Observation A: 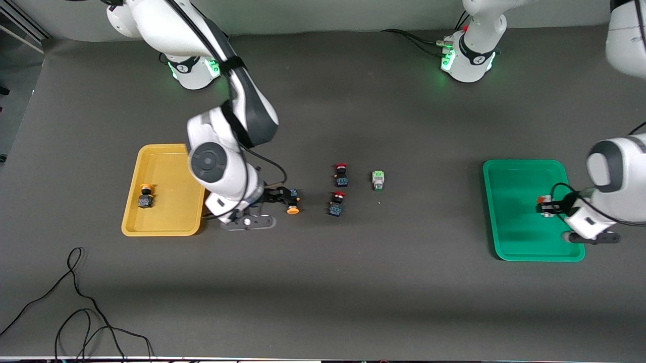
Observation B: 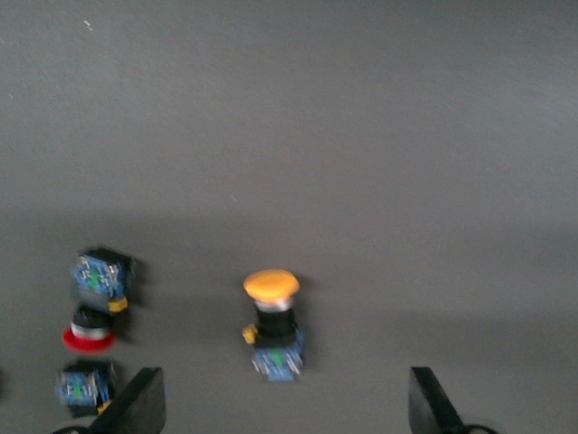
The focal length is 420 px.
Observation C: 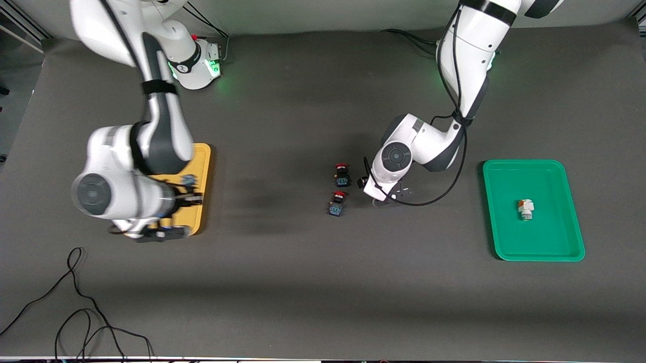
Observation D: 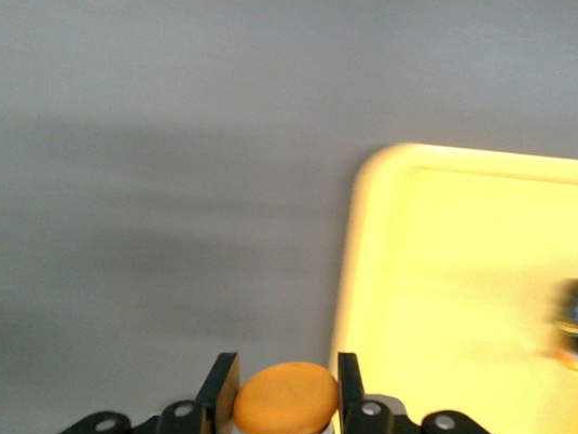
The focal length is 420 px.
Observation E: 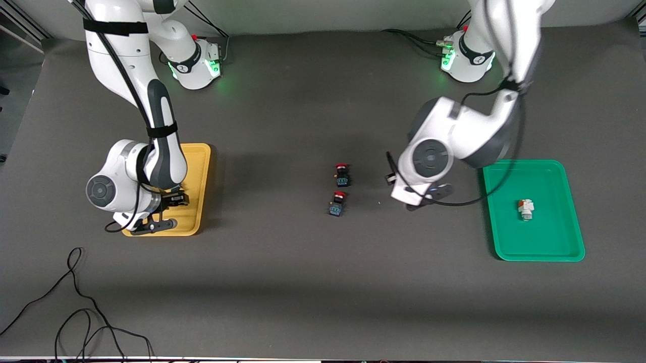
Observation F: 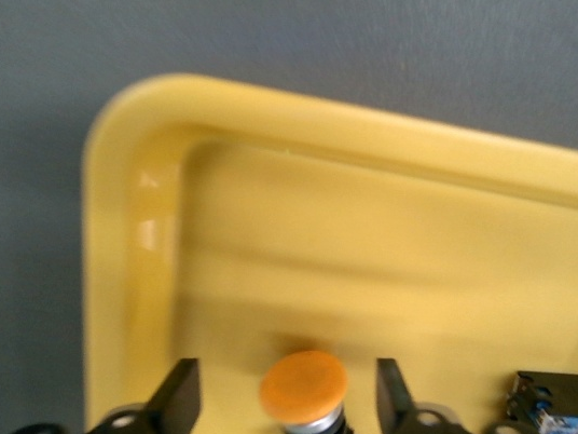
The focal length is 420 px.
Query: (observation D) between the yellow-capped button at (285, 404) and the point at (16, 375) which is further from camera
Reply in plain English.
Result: Of the yellow-capped button at (285, 404) and the point at (16, 375), the one sitting further away is the point at (16, 375).
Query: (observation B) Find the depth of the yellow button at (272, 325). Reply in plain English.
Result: From where the picture was taken, the yellow button at (272, 325) is about 31.3cm away.
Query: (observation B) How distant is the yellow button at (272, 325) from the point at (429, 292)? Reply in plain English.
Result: Straight-line distance, the point at (429, 292) to the yellow button at (272, 325): 12.3cm.
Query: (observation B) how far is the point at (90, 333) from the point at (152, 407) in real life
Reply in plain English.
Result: The distance separating the point at (152, 407) and the point at (90, 333) is roughly 22.5cm.
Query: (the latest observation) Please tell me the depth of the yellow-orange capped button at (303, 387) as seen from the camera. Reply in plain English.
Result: By my estimate, the yellow-orange capped button at (303, 387) is 17.3cm from the camera.
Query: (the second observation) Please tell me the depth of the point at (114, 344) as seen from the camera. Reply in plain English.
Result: Looking through the camera, the point at (114, 344) is about 36.0cm away.
